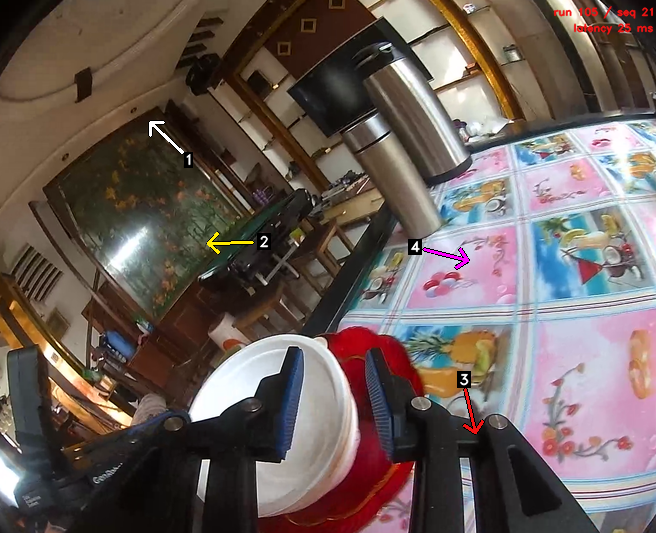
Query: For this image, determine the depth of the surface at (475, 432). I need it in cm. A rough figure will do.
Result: 6
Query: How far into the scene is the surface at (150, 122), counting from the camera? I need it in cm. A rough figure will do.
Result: 257
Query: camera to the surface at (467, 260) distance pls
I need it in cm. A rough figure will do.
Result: 28
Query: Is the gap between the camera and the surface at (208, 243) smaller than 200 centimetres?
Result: Nope
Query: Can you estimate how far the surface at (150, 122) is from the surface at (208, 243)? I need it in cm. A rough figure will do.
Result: 199
